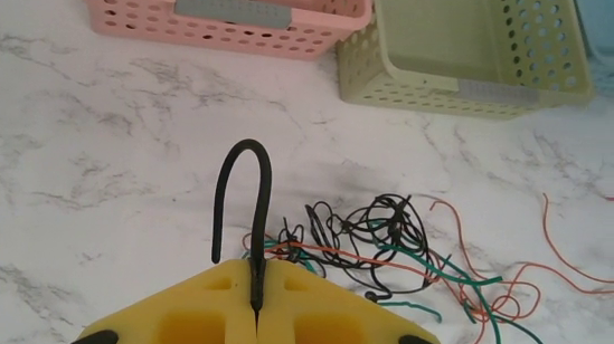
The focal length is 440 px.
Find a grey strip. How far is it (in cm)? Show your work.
Pixel: (192, 2)
Edges: (176, 1), (291, 19)
Apparent span = √((291 - 176)² + (19 - 1)²) = 116 px
Real span ≈ 7.9 cm
Depth = focal length × real span / apparent span = 440 × 7.9 / 116 = 30.0 cm
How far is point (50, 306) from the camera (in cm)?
28.6
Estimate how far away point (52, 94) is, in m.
0.323
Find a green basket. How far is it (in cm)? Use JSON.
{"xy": [473, 32], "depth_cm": 46.0}
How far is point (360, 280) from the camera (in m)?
0.351
